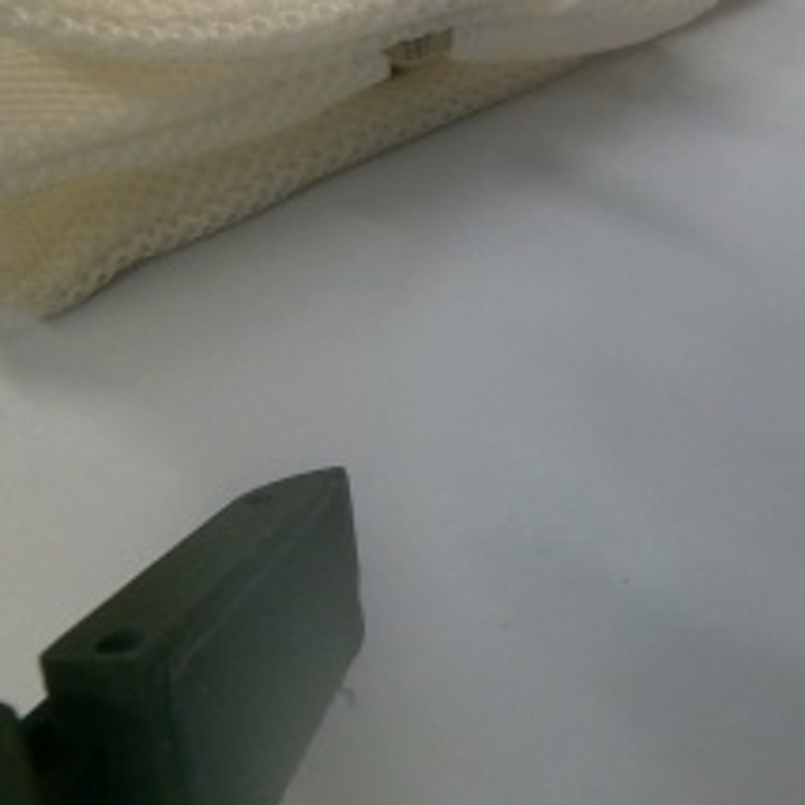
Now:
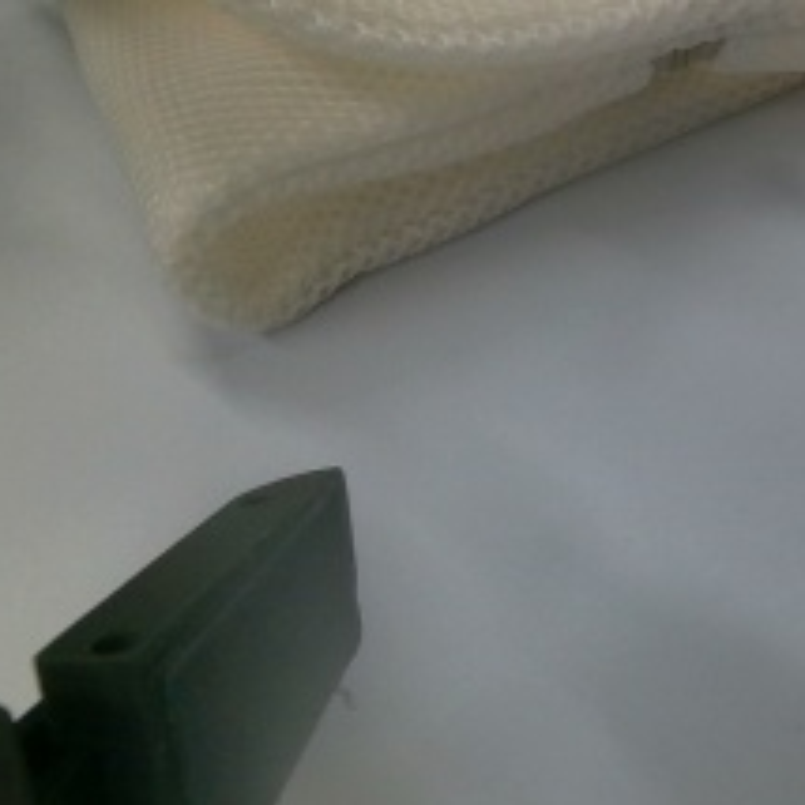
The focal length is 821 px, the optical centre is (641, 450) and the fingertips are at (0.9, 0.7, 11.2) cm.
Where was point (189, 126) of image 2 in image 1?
out of view
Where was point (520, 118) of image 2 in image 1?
[269, 108]
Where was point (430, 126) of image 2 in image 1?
[175, 116]
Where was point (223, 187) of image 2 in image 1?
out of view
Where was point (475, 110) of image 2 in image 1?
[218, 101]
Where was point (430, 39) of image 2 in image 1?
[142, 33]
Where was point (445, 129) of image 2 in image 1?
[193, 120]
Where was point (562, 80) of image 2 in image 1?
[301, 72]
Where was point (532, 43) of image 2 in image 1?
[247, 36]
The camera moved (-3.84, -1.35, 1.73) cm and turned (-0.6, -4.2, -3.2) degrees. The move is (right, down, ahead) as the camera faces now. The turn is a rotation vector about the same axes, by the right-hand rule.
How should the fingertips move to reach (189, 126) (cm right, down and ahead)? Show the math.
Same point in image 1: out of view, so can't triangulate
Depth ≈ 15.4 cm
Right of the camera ≈ -8.6 cm
Down from the camera ≈ -6.2 cm
From the fingertips = (right, down, depth) - fingertips = (-8.6, -6.2, 15.4) - (0.9, 0.7, 11.2) = (-9.5, -6.9, 4.2) cm
Between the fingers? no
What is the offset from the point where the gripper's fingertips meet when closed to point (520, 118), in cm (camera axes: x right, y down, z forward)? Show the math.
Same point in image 1: (269, 108)
Lens distortion: small
Corrected for the turn = (269, 108) rotated by (0.6, 4.2, 3.2) degrees = (357, 90)
Shift in x = 357 - 520 = -163 px
Pixels from centre = 357 - 641 = -284 px
Depth = (focal length · move right - pixels from centre · move ahead) / shift = (821 · (-3.84) - (-284) · 1.73) / (-163) = (-3152.64 - (-491.32)) / (-163) = -2661.32 / (-163) = 16.3 cm
Right of the camera = (x - centre x) · depth / focal length = (520 - 641) · 16.3 / 821 = -2.4 cm
Down from the camera = (y - centre y) · depth / focal length = (118 - 450) · 16.3 / 821 = -6.6 cm
From the fingertips = (right, down, depth) - fingertips = (-2.4, -6.6, 16.3) - (0.9, 0.7, 11.2) = (-3.3, -7.3, 5.1) cm
Between the fingers? no
